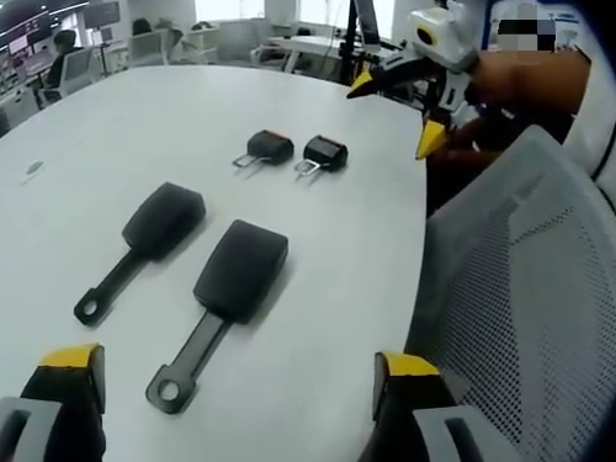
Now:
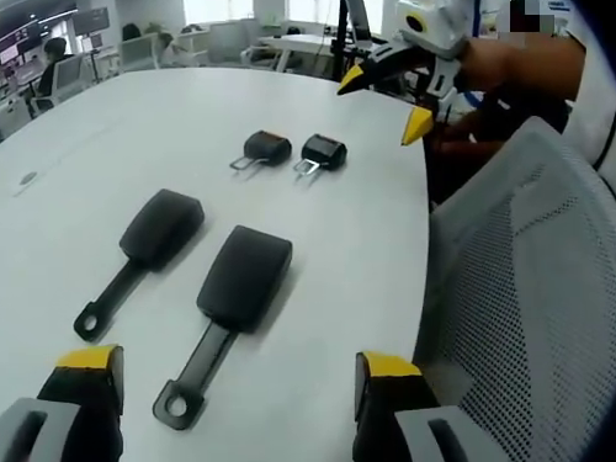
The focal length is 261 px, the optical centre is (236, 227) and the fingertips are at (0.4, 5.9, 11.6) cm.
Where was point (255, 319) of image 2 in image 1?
[249, 310]
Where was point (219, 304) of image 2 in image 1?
[215, 295]
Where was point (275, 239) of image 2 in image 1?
[272, 234]
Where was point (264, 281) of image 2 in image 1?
[259, 274]
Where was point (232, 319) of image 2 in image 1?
[227, 309]
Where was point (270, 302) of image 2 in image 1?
[264, 294]
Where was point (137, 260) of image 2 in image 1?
[138, 250]
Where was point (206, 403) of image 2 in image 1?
[198, 389]
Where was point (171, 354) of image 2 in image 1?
[166, 340]
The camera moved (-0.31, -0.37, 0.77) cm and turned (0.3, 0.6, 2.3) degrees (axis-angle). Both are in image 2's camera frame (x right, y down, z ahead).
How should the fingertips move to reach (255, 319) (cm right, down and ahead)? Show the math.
In image 1: (249, 310)
Lens distortion: small
Without the rotation = (249, 310) rotated by (-0.3, -0.6, -2.3) degrees = (250, 311)
Parallax in y = 311 - 319 = -8 px, too small to triangulate
Estimated depth ≈ 16.4 cm
Right of the camera ≈ 1.3 cm
Down from the camera ≈ 6.1 cm
Offset = (right, down, depth) - fingertips = (1.3, 6.1, 16.4) - (0.4, 5.9, 11.6) = (0.9, 0.2, 4.8) cm
Is that point where the fingertips would close? no
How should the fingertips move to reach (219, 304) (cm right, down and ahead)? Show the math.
In image 1: (215, 295)
Lens distortion: small
Without the rotation = (215, 295) rotated by (-0.3, -0.6, -2.3) degrees = (215, 297)
Parallax in y = 297 - 304 = -7 px, too small to triangulate
Estimated depth ≈ 16.7 cm
Right of the camera ≈ -1.1 cm
Down from the camera ≈ 5.1 cm
Offset = (right, down, depth) - fingertips = (-1.1, 5.1, 16.7) - (0.4, 5.9, 11.6) = (-1.5, -0.8, 5.1) cm
Is that point where the fingertips would close? no
